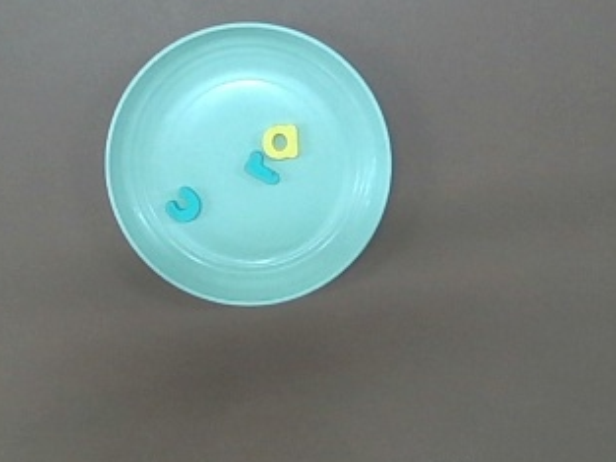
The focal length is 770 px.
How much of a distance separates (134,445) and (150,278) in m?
0.13

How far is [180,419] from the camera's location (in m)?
0.58

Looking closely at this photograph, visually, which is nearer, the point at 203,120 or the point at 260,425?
the point at 203,120

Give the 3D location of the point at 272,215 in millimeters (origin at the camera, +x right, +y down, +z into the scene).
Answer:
(-26, -12, 550)

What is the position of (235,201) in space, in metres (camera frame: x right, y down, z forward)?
(-0.053, -0.022, 0.546)

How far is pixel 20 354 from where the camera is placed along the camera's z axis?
1.850 feet

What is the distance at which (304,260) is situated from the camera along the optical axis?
21.69 inches

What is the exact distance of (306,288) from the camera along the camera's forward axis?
54.3cm

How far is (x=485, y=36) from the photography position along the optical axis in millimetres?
542

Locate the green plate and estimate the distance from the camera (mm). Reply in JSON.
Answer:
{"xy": [217, 256], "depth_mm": 551}

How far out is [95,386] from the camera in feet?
1.88

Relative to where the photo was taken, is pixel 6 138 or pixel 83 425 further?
pixel 83 425

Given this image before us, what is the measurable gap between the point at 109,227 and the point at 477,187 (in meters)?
0.27

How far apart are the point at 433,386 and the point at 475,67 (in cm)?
24.0

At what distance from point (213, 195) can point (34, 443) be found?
0.780 feet

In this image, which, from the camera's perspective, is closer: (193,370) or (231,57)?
(231,57)

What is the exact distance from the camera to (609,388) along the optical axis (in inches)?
23.67

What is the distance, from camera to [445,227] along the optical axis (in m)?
0.57
